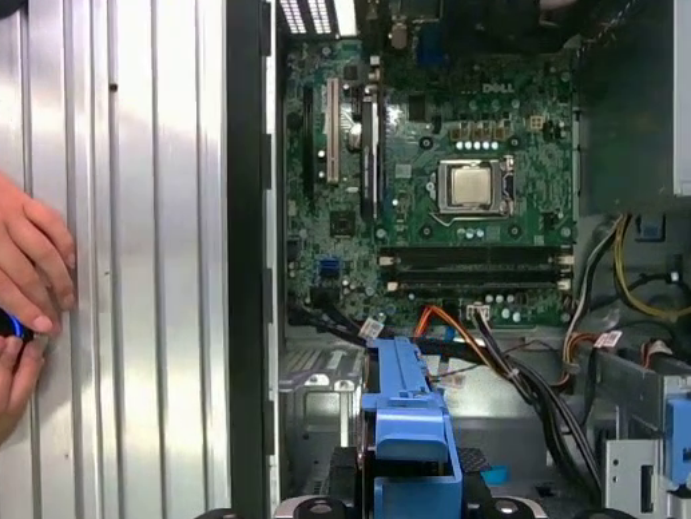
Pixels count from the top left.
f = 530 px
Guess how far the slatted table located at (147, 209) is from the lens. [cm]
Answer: 48.8
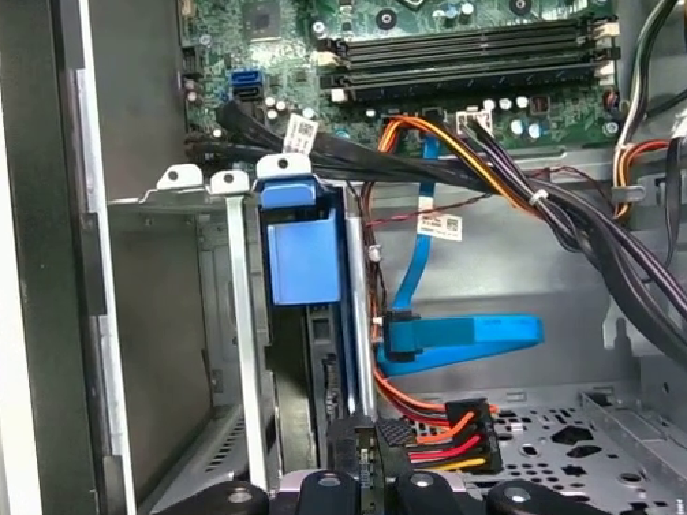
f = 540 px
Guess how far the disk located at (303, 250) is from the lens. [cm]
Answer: 17.3
